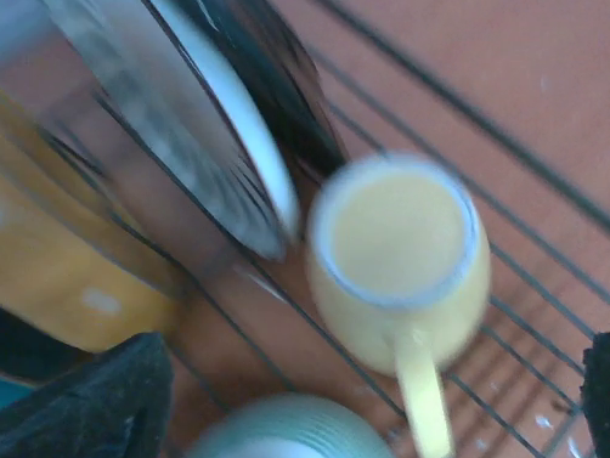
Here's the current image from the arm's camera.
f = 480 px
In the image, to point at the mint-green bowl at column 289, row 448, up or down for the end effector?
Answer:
down
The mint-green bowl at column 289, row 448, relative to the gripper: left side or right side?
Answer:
left
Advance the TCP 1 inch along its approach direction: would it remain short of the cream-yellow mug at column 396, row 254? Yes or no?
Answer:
Yes.
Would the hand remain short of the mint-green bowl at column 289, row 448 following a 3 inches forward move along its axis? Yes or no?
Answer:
No.
